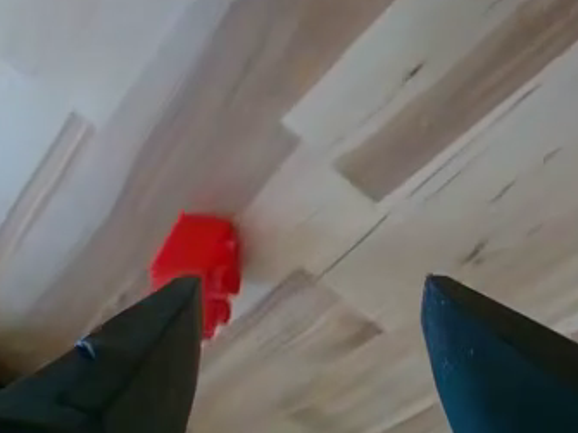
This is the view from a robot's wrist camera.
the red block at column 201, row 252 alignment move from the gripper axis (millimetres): left 35 / down 26
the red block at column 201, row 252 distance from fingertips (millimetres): 92
